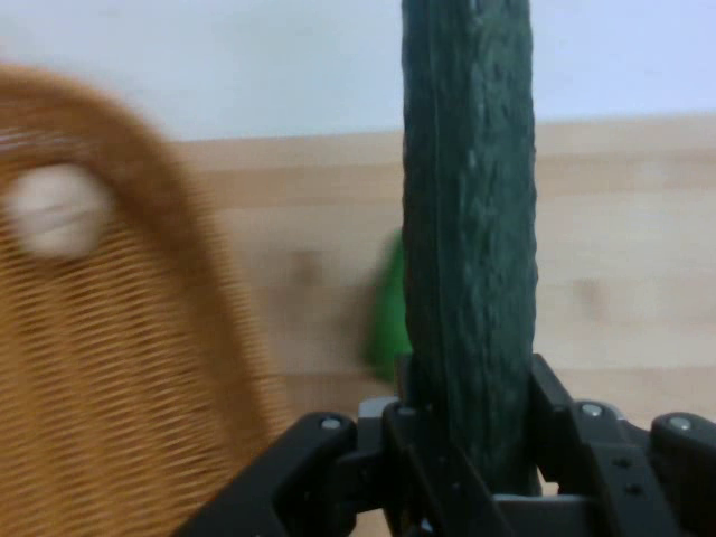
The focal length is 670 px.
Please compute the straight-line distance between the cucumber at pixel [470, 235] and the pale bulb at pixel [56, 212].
roughly 0.267 metres
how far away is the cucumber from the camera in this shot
roughly 0.140 metres
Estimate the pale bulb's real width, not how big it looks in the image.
roughly 0.052 metres
